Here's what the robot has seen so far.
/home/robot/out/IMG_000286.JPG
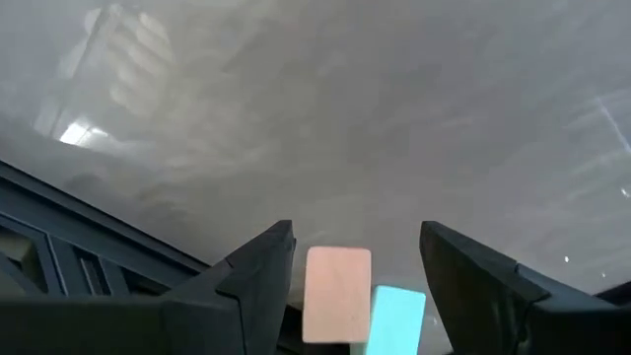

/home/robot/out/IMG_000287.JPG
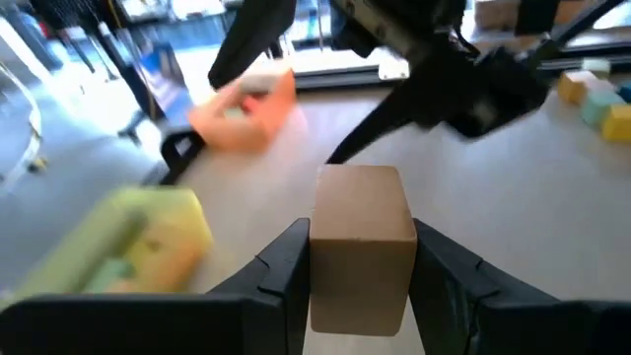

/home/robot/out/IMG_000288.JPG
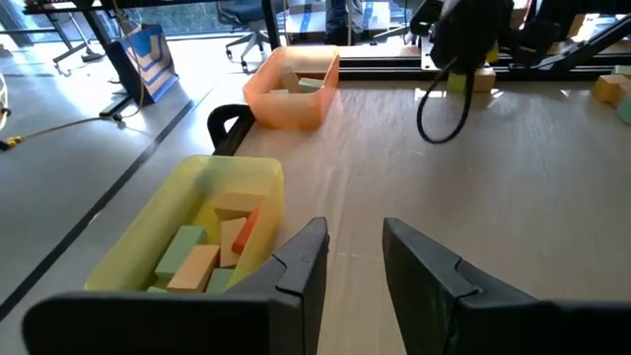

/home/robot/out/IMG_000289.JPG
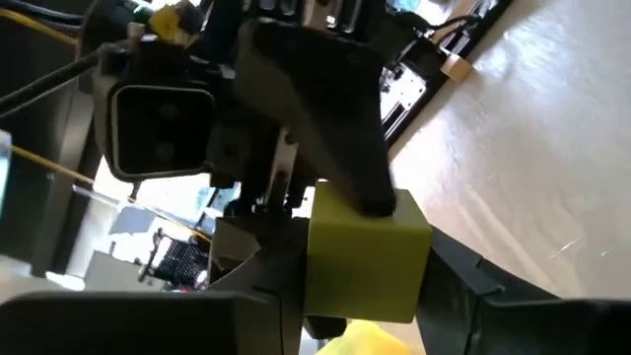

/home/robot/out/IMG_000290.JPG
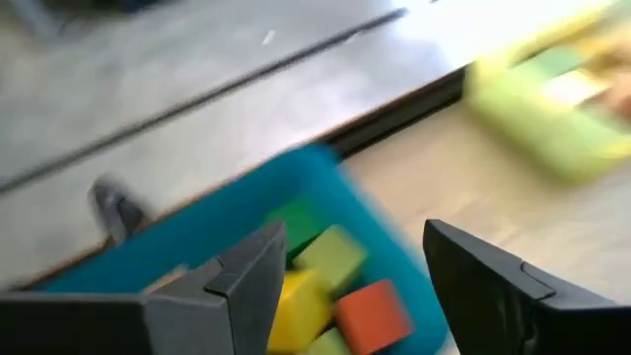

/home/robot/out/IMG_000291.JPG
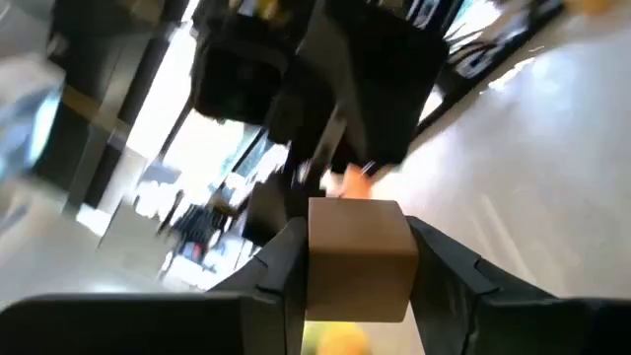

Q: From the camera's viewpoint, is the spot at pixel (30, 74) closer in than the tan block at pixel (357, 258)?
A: No.
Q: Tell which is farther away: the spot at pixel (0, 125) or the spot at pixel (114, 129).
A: The spot at pixel (114, 129).
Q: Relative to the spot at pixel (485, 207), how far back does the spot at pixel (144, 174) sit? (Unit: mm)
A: 3127 mm.
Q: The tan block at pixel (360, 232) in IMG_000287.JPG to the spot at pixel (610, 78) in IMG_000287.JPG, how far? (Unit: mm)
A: 567 mm.
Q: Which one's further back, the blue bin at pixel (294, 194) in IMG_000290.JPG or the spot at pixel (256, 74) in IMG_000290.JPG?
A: The spot at pixel (256, 74) in IMG_000290.JPG.
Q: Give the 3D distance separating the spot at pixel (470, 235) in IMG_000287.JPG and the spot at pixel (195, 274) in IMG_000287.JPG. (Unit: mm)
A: 291 mm.
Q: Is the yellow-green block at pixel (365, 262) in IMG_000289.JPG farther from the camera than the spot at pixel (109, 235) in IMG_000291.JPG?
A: No.
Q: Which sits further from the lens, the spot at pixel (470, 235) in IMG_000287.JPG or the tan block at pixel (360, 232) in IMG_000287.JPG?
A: The spot at pixel (470, 235) in IMG_000287.JPG.
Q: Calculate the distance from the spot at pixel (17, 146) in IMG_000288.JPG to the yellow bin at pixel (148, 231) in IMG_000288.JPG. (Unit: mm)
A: 2792 mm.
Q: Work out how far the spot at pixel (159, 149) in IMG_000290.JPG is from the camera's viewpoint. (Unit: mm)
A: 1432 mm.
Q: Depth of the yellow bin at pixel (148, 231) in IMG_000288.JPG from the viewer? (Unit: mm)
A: 325 mm.
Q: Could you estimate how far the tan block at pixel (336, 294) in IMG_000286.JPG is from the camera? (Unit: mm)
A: 136 mm.
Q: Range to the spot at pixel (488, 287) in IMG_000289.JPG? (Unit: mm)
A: 62 mm.
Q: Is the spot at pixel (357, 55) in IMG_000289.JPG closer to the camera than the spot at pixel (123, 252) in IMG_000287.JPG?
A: Yes.
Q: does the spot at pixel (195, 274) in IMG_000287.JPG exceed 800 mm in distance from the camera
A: No.
